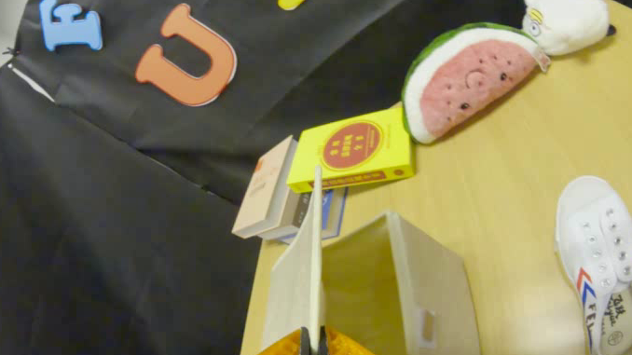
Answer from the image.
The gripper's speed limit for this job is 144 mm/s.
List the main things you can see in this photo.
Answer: Foam-like letters, books, yellow box, plush toys, open white box, white shoe, table
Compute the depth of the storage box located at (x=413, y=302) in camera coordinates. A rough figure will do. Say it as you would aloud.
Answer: twenty centimetres
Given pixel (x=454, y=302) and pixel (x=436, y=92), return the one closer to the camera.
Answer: pixel (x=454, y=302)
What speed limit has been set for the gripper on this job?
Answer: The gripper's speed limit is 144 mm/s.
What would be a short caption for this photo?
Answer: Tabletop with toys, boxes and a shoe
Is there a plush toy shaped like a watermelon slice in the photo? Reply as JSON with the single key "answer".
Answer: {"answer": "yes"}
